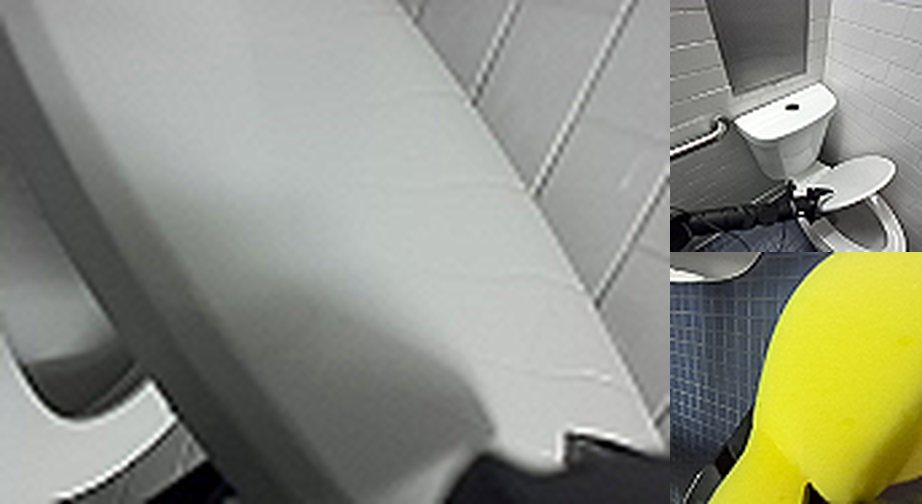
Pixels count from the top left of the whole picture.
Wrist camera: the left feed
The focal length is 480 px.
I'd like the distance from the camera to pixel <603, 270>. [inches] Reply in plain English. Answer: From the lens, pixel <603, 270> is about 16.0 inches away.
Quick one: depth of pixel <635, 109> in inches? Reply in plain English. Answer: From the lens, pixel <635, 109> is about 15.6 inches away.
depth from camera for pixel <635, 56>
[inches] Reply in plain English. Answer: From the lens, pixel <635, 56> is about 15.5 inches away.
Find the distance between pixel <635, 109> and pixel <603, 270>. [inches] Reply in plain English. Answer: The 3D distance between pixel <635, 109> and pixel <603, 270> comes to 5.2 inches.
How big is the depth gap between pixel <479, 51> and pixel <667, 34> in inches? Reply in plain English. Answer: In this image, pixel <479, 51> is behind pixel <667, 34> by roughly 2.6 inches.
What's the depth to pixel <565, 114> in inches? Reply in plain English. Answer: The distance from the camera to pixel <565, 114> is 16.5 inches.
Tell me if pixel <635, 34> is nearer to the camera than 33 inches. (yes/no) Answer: yes
